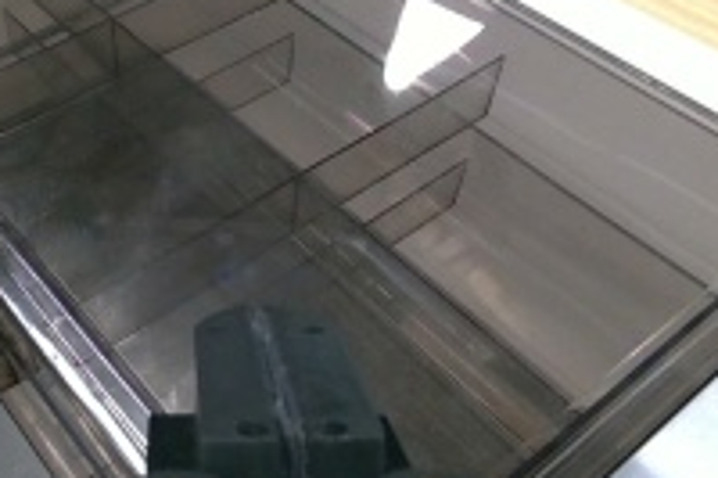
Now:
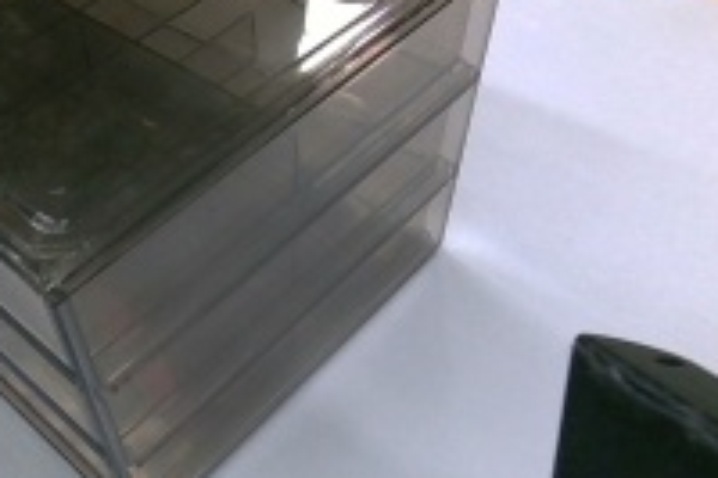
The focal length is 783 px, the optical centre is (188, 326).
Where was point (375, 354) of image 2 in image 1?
out of view
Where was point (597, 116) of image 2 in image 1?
out of view
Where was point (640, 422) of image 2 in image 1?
on the gripper
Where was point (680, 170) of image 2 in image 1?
out of view
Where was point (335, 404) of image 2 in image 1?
out of view
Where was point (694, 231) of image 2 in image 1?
out of view
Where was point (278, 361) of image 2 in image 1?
out of view
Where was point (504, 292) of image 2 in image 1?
out of view
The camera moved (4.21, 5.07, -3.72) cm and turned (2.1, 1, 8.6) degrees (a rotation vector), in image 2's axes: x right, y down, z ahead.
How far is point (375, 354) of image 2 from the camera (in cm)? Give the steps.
Match in image 1: out of view, so can't triangulate
Depth by eye ≈ 23.3 cm
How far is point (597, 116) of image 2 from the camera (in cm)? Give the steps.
Match in image 1: out of view, so can't triangulate
Depth by eye ≈ 28.2 cm
